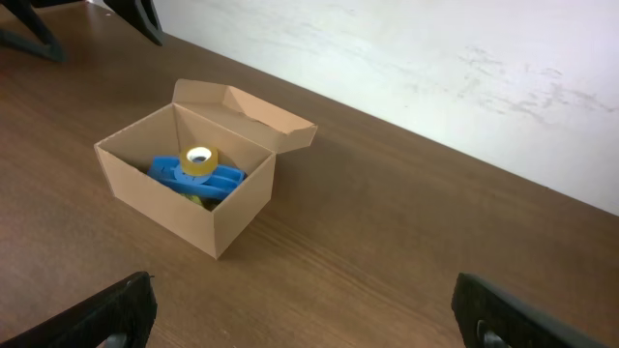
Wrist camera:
From the look of it, the spot at (522, 82) is 0.558 m from the camera.
From the look of it, the spot at (297, 190) is 0.533 m from the camera.
From the look of it, the spot at (117, 246) is 0.414 m from the camera.
From the look of it, the spot at (251, 42) is 0.767 m from the camera.
From the look of it, the spot at (255, 16) is 0.721 m from the camera.
